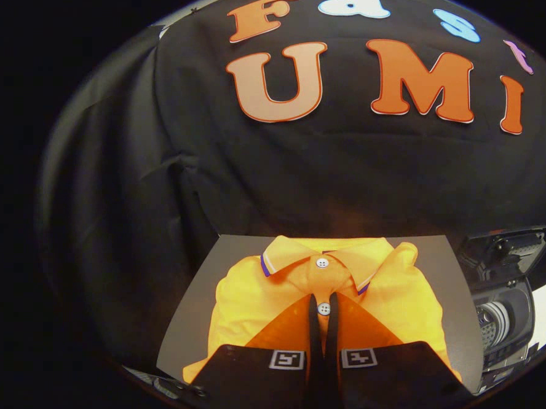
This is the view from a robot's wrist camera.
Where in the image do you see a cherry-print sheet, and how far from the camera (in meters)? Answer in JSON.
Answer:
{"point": null, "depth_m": null}
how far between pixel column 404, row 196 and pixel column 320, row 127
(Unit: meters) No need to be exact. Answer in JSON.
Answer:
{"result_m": 0.42}
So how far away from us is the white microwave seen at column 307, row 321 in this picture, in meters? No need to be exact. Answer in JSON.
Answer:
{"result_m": null}
